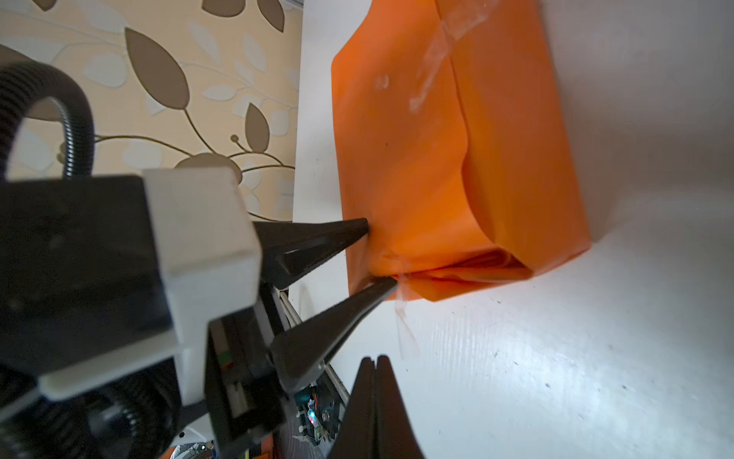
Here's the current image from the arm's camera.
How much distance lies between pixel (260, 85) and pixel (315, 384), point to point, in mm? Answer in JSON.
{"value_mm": 649}

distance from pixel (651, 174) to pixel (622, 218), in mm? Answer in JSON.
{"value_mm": 21}

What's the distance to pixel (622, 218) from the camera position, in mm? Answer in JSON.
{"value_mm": 122}

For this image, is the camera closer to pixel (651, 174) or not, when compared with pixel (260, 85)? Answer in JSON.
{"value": true}

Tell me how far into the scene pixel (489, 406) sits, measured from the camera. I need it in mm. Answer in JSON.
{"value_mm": 177}

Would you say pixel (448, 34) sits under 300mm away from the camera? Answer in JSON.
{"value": true}

